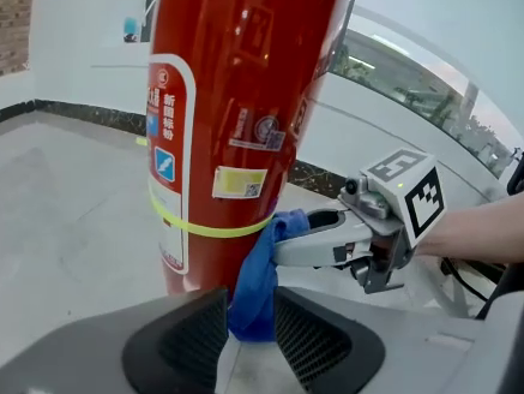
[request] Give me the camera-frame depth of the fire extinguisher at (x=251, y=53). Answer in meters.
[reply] Approx. 0.072 m.
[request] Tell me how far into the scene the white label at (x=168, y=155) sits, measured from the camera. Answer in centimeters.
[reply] Approx. 10.7 cm.
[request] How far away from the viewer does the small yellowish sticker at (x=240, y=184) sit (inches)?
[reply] Approx. 4.5 in.
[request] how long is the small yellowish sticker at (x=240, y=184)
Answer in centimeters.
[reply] Approx. 3.2 cm.
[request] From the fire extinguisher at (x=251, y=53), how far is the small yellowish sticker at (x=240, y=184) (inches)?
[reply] Approx. 2.9 in.
